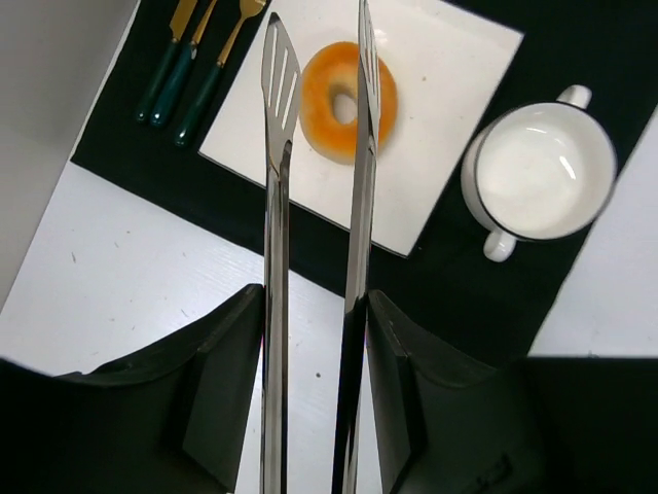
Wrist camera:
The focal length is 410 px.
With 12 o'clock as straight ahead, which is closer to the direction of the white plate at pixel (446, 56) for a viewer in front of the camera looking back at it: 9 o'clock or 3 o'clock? 9 o'clock
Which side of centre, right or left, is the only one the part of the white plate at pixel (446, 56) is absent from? left
